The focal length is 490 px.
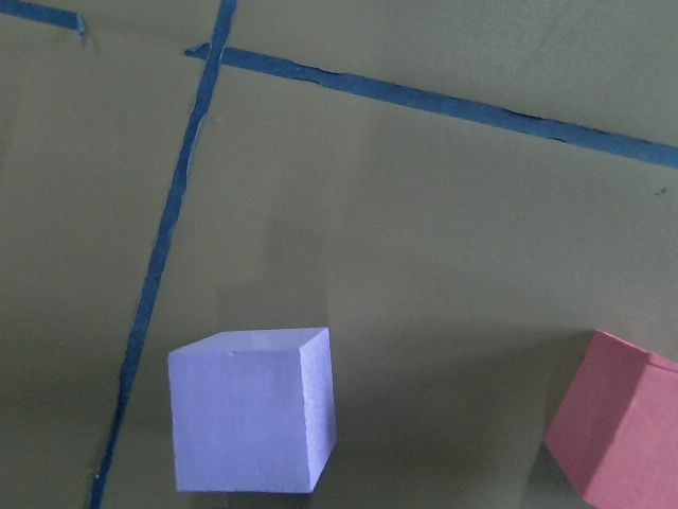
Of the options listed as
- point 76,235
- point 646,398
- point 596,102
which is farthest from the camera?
point 76,235

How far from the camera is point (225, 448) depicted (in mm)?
206

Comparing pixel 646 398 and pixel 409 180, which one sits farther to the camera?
pixel 409 180

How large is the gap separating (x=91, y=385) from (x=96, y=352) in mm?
20

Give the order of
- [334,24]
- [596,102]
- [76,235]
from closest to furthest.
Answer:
[596,102] < [334,24] < [76,235]

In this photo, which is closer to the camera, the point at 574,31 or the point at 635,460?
the point at 635,460

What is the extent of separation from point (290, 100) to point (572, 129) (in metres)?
0.15

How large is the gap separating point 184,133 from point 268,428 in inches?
6.71

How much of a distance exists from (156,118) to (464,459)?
0.25m

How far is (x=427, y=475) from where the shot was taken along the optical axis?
0.25 meters

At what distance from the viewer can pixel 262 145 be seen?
0.27m

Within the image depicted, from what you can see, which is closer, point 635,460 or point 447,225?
point 635,460

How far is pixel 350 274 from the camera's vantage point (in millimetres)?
262

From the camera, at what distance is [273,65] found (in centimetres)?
27.0

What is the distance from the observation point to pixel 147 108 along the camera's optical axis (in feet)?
0.93

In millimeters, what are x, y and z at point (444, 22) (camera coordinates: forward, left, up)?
(255, -54, 120)

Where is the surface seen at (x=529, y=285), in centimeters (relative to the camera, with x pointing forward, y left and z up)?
(24.6, -9.5, -1.7)

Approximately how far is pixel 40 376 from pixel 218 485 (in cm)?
15.7

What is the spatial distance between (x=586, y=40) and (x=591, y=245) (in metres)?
0.10

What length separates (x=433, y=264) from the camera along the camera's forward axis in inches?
10.01

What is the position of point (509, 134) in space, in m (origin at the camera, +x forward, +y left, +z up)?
(0.249, -0.086, 0.060)

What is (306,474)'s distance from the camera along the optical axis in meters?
0.20

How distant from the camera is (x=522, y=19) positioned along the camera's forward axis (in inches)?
9.76
